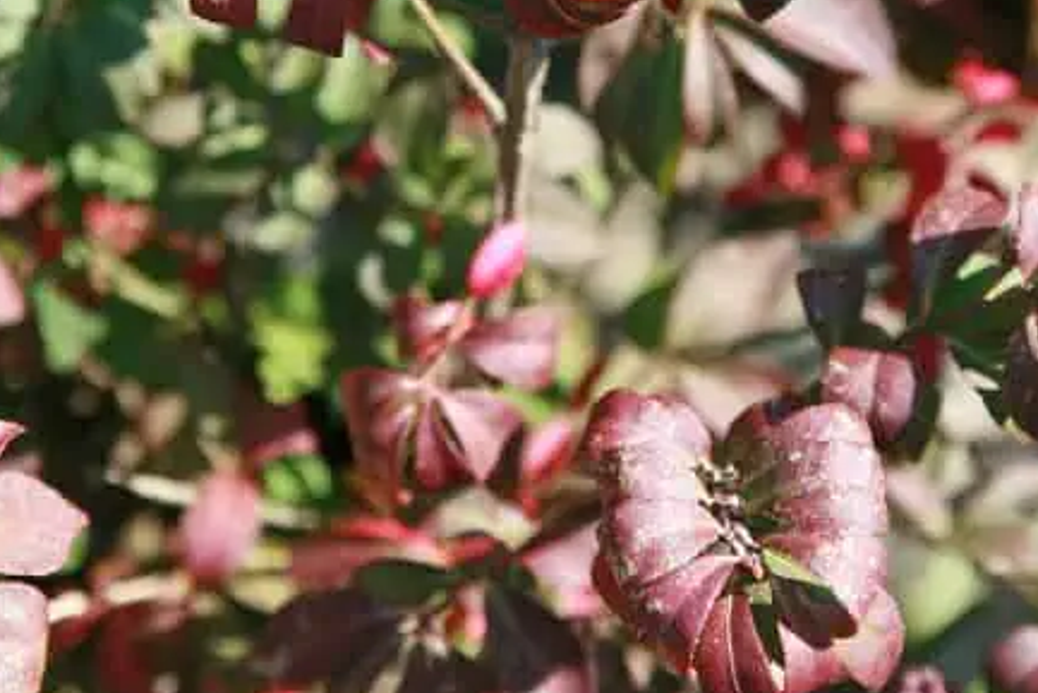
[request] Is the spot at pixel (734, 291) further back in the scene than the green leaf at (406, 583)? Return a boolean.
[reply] True
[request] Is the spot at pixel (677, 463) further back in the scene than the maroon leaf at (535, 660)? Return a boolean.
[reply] False
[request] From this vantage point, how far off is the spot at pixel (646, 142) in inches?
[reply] About 27in
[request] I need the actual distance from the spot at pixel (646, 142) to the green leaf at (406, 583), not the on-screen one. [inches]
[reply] About 5in
